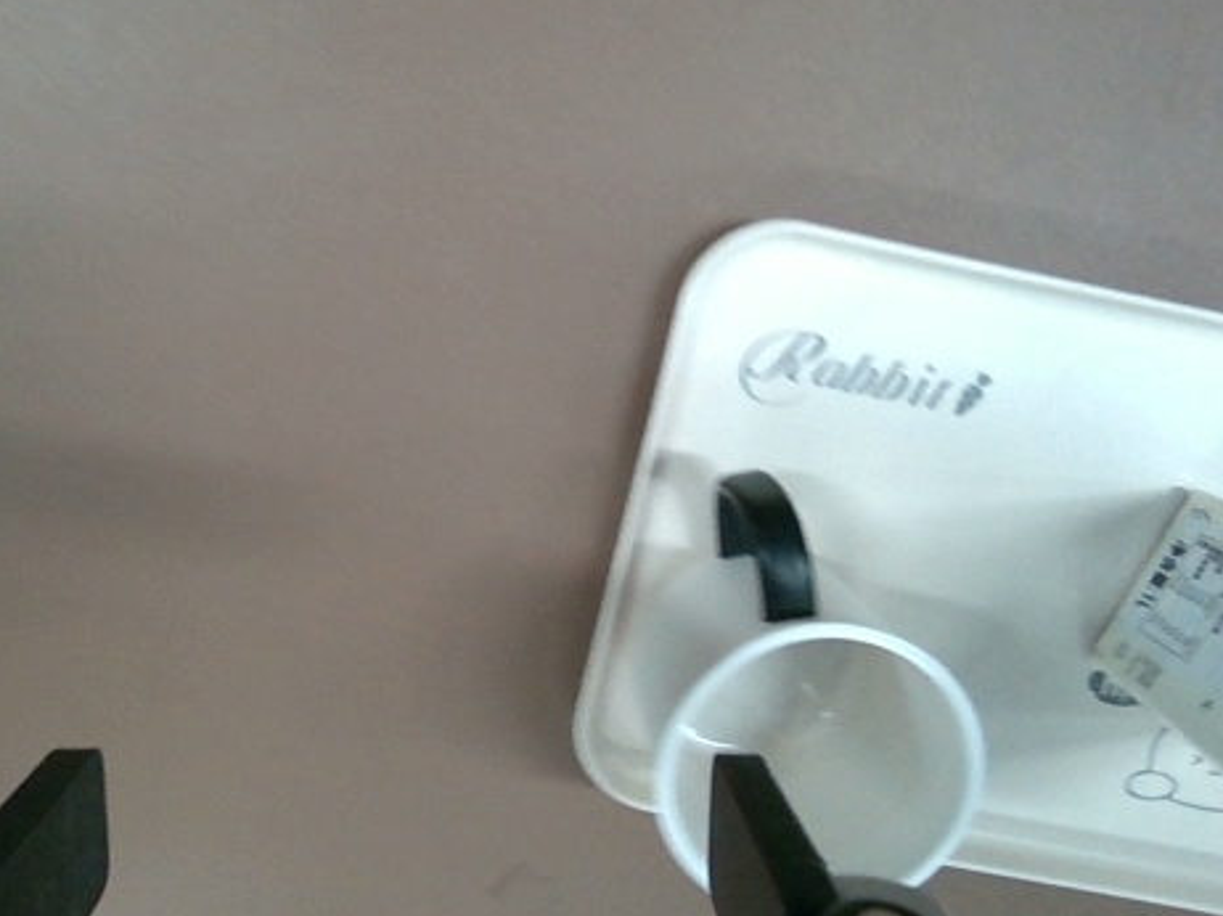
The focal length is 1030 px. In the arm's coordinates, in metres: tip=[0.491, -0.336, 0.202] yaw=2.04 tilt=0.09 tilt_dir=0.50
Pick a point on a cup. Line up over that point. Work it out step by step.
Cup: pixel (821, 758)
Where the gripper would land: (441, 491)
Error right in the image ~ 0.138 m
Error up in the image ~ -0.101 m
Image right, in the arm's axes = (cos(yaw), sin(yaw)) = (cos(2.04), sin(2.04)) = (-0.452, 0.892)
Image up, in the arm's axes = (-sin(yaw), cos(yaw)) = (-0.892, -0.452)
Move = error right * image right + error up * image up = 0.138 * (-0.452, 0.892) + (-0.101) * (-0.892, -0.452) = (0.028, 0.169) m
Target = tip + move = (0.491, -0.336) + (0.028, 0.169) = (0.519, -0.167) m
Distance to move = sqrt(0.028**2 + 0.169**2) = 0.171 m
Lined up before the move (within 0.02 m)? 0.171 >= 0.02, so no
